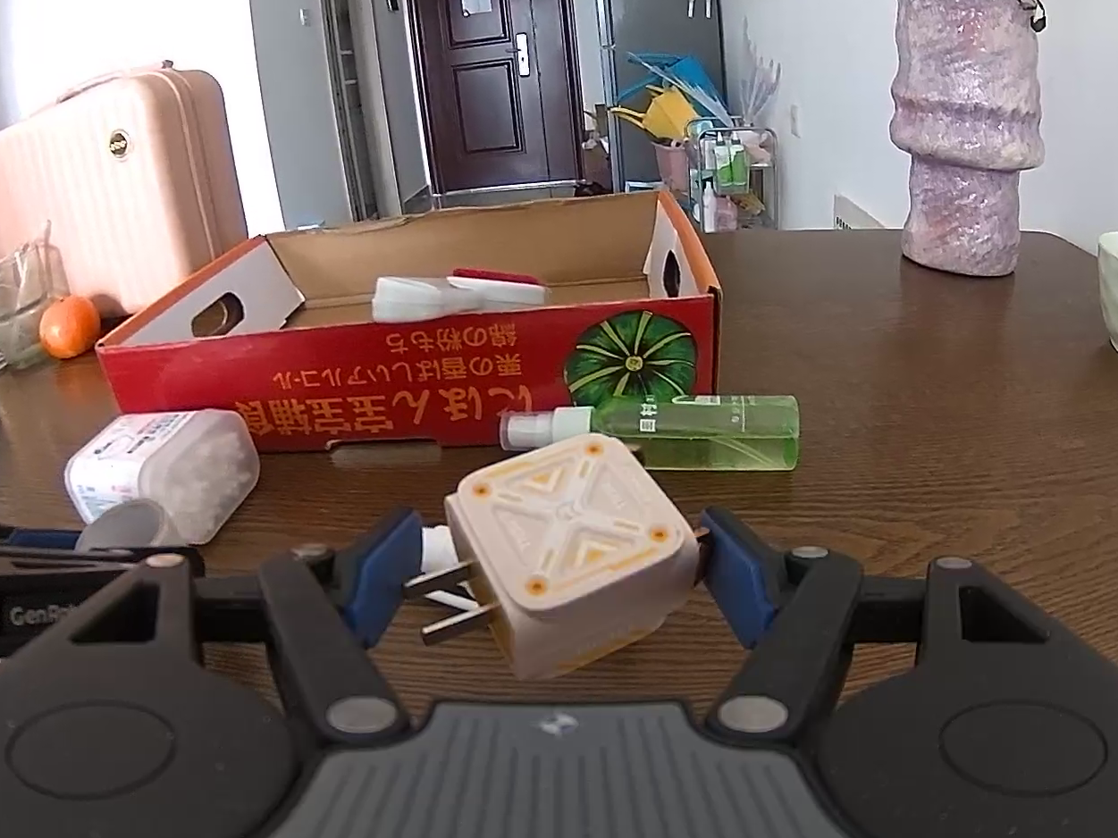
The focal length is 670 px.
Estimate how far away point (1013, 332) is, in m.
0.371
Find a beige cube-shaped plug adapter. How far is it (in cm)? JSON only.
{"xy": [573, 558], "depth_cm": 11.5}
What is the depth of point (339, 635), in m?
0.070
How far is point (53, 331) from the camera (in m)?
0.477
